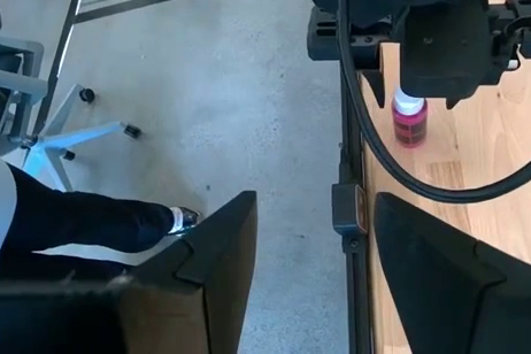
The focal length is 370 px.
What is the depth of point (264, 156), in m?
1.43
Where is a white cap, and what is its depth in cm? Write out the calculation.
Location: (409, 106)
Edge pixels: (395, 98), (420, 110)
Size in the image = sqrt((420 - 395)^2 + (110 - 98)^2) = 28 px
Actual size ≈ 2.6 cm
Distance from the camera = focal length * actual size / size in the image = 370 * 2.6 / 28 = 34.4 cm
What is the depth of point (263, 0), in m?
1.73
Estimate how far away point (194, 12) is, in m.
1.84
